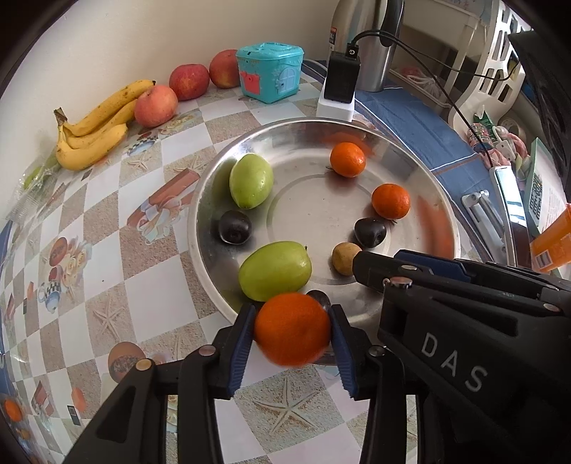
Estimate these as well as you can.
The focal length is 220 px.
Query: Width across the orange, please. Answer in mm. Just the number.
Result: 35
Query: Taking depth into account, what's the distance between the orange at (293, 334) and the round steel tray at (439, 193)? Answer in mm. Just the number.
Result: 189
